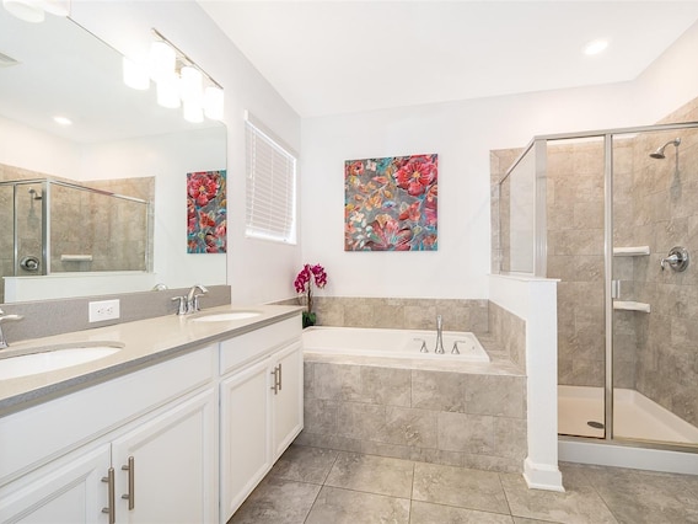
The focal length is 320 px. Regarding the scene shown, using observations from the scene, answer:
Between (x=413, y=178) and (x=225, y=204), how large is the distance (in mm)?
1634

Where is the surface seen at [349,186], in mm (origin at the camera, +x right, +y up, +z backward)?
(15, 720, -3005)

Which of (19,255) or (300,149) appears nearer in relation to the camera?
(19,255)

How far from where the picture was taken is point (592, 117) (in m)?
2.51

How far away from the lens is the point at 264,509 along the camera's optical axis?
149cm

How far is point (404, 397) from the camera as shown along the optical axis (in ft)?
6.16

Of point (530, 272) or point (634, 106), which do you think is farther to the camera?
point (634, 106)

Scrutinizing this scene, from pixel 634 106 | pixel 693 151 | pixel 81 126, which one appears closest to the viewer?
pixel 81 126

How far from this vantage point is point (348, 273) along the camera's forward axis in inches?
120

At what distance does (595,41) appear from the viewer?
6.60 feet

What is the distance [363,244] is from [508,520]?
2144 mm

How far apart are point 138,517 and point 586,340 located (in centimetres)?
294

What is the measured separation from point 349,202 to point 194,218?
1506mm

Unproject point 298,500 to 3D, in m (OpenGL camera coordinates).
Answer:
(-0.24, -1.15, -1.55)

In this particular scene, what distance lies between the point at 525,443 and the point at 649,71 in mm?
2769

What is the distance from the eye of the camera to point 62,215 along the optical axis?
122cm

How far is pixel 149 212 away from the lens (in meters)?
1.56

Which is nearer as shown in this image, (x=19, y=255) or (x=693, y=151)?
(x=19, y=255)

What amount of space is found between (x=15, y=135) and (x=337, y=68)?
1.91 m

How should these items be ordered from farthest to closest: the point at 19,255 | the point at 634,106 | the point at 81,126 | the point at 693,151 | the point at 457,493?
the point at 634,106
the point at 693,151
the point at 457,493
the point at 81,126
the point at 19,255

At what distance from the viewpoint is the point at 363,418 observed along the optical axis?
193cm

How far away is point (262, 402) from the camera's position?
1.51 metres

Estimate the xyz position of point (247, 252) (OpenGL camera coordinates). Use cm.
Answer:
(-71, 7, -227)
